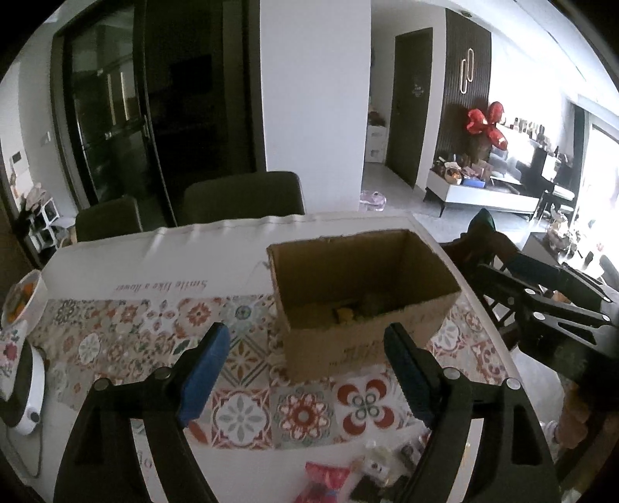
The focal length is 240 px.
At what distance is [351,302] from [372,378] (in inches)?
5.70

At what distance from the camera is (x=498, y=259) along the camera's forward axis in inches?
21.45

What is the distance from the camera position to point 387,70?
247.1 cm

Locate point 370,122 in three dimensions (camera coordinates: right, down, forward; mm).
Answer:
(952, -2100, 3024)

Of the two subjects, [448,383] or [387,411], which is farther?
[387,411]

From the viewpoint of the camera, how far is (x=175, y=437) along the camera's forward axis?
1.83 inches

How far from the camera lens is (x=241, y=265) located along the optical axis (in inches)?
20.33

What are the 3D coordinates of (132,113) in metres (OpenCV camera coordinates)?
(-1.082, -0.933, 0.953)

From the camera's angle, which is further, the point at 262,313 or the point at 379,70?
the point at 379,70

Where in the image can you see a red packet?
(323, 480)

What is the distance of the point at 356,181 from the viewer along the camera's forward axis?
1.425 m

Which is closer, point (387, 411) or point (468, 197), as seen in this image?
point (387, 411)

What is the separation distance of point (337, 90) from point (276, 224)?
37.25 inches

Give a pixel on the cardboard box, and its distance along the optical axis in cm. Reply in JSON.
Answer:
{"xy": [364, 298], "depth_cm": 42.4}

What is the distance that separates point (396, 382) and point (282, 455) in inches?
7.85

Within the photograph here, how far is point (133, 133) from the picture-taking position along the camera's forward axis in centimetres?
104.6

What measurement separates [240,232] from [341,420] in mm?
503

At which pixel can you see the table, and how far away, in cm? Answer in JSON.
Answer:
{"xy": [128, 252], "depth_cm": 55.7}

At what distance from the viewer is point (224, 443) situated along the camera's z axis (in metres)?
0.242

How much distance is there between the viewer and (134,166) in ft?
3.937
